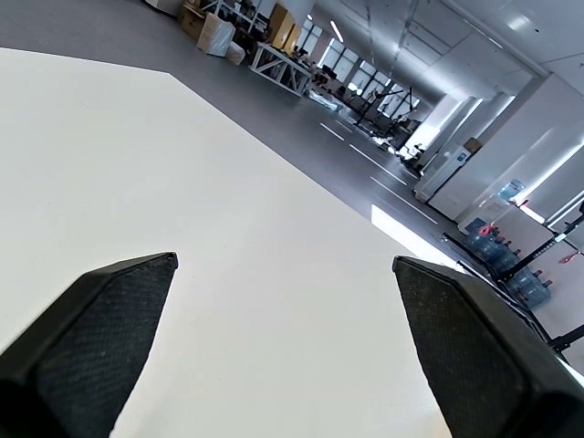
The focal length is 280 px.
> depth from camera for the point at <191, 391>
Somewhere near 145 millimetres.
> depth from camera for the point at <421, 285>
Somewhere near 82 millimetres.
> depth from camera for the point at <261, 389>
Somewhere near 167 millimetres.
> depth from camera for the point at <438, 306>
Somewhere near 72 millimetres.
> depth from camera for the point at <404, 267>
Somewhere near 93 millimetres.
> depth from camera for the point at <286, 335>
Somewhere near 206 millimetres.
